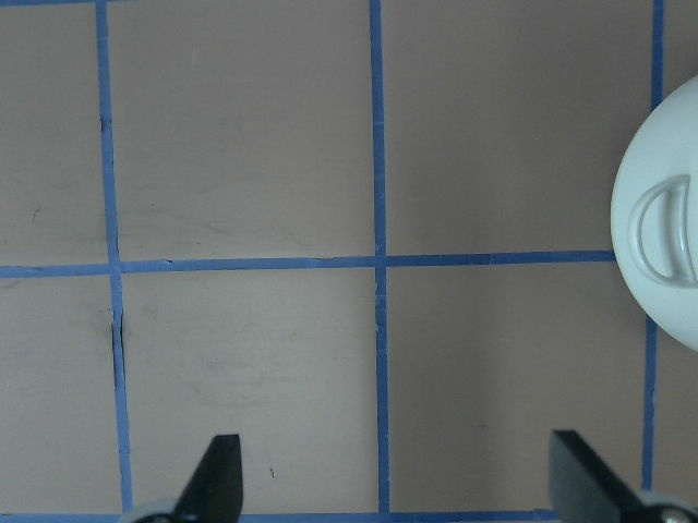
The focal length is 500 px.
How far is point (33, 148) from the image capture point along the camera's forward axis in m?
0.453

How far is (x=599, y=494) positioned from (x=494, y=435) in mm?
368

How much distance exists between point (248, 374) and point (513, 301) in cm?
24.9

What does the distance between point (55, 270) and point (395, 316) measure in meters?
0.314

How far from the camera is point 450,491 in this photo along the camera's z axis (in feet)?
1.526

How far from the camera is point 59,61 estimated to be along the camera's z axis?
0.447m

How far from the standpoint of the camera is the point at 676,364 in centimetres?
45.1

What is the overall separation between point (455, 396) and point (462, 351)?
0.042 m

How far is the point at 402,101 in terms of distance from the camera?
1.451ft

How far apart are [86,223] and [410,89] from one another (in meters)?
0.314

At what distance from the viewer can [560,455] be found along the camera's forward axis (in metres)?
0.137

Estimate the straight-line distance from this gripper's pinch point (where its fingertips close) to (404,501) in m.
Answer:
0.350

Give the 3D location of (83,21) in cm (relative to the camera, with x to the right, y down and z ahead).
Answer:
(-23.9, -21.2, 44.4)

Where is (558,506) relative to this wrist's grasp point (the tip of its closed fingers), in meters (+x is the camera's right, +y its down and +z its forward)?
(0.045, 0.009, -0.022)

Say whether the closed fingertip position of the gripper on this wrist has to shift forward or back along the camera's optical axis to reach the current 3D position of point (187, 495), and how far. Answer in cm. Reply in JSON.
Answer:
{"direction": "back", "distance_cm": 4.7}

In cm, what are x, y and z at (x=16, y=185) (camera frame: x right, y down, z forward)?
(-30.6, -6.8, 45.6)

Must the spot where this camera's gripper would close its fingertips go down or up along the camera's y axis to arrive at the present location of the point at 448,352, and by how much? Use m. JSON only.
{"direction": "down", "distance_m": 0.025}

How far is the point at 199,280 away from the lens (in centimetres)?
45.8

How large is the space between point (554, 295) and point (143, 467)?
0.410 m

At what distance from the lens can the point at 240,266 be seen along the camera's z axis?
0.456 metres

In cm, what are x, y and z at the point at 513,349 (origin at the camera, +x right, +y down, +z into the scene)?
(14.4, 8.0, 45.5)

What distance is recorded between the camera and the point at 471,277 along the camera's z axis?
45.1 centimetres
